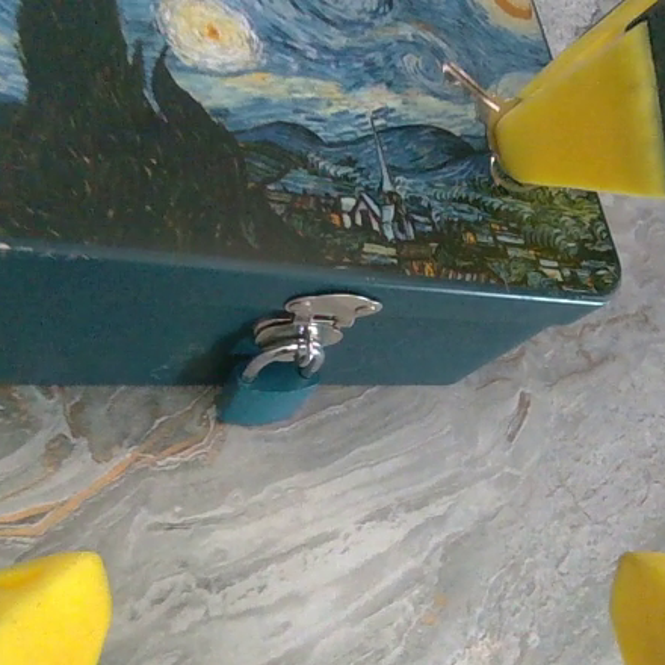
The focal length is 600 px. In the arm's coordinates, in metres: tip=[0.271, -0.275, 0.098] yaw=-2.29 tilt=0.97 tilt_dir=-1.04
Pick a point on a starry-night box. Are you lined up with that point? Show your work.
Starry-night box: pixel (238, 136)
Going straight down, the gripper lands at: (234, 612)
Error right in the picture ≈ -0.026 m
Error up in the picture ≈ 0.089 m
Picture right, in the arm's axes = (cos(yaw), sin(yaw)) = (cos(-2.29), sin(-2.29)) = (-0.659, -0.752)
Picture up, in the arm's axes = (-sin(yaw), cos(yaw)) = (0.752, -0.659)
Move = error right * picture right + error up * picture up = -0.026 * (-0.659, -0.752) + 0.089 * (0.752, -0.659) = (0.084, -0.039) m
New position = tip + move = (0.271, -0.275) + (0.084, -0.039) = (0.355, -0.314) m
Distance to move = sqrt(0.084^2 + (-0.039)^2) = 0.093 m
Lined up (within 0.02 m)? 0.093 >= 0.02, so no
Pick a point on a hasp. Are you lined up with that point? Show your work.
Hasp: pixel (321, 312)
Going straight down, the gripper lands at: (234, 612)
Error right in the picture ≈ -0.001 m
Error up in the picture ≈ 0.059 m
Picture right, in the arm's axes = (cos(yaw), sin(yaw)) = (cos(-2.29), sin(-2.29)) = (-0.659, -0.752)
Picture up, in the arm's axes = (-sin(yaw), cos(yaw)) = (0.752, -0.659)
Move = error right * picture right + error up * picture up = -0.001 * (-0.659, -0.752) + 0.059 * (0.752, -0.659) = (0.045, -0.038) m
New position = tip + move = (0.271, -0.275) + (0.045, -0.038) = (0.316, -0.313) m
Distance to move = sqrt(0.045^2 + (-0.038)^2) = 0.059 m
Lined up (within 0.02 m)? 0.059 >= 0.02, so no
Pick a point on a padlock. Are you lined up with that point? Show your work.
Padlock: pixel (265, 396)
Going straight down, the gripper lands at: (234, 612)
Error right in the picture ≈ -0.003 m
Error up in the picture ≈ 0.053 m
Picture right, in the arm's axes = (cos(yaw), sin(yaw)) = (cos(-2.29), sin(-2.29)) = (-0.659, -0.752)
Picture up, in the arm's axes = (-sin(yaw), cos(yaw)) = (0.752, -0.659)
Move = error right * picture right + error up * picture up = -0.003 * (-0.659, -0.752) + 0.053 * (0.752, -0.659) = (0.042, -0.033) m
New position = tip + move = (0.271, -0.275) + (0.042, -0.033) = (0.313, -0.308) m
Distance to move = sqrt(0.042^2 + (-0.033)^2) = 0.053 m
Lined up (within 0.02 m)? 0.053 >= 0.02, so no
